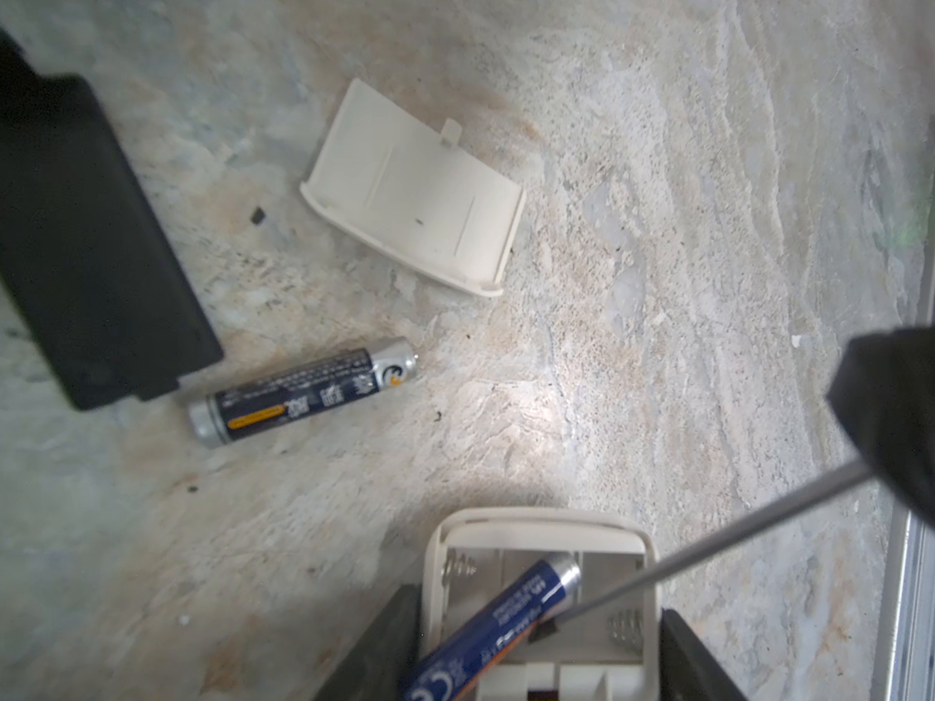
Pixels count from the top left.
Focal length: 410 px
fingertips to the blue battery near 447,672 under 2 in?

Yes.

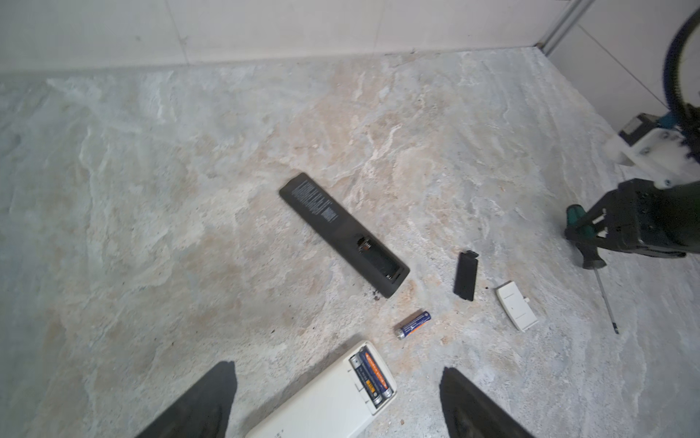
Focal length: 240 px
fingertips to the screwdriver near 594,262 under 6.5 in?

No.

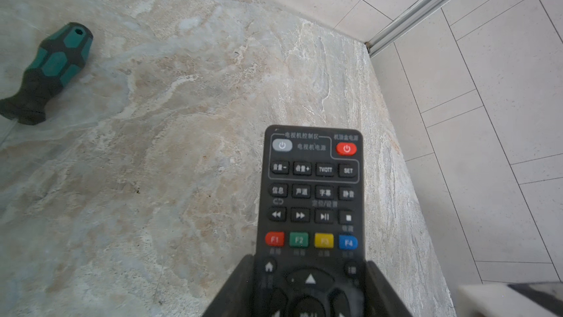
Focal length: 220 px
fingertips to the black remote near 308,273 under 1.6 in?

Yes.

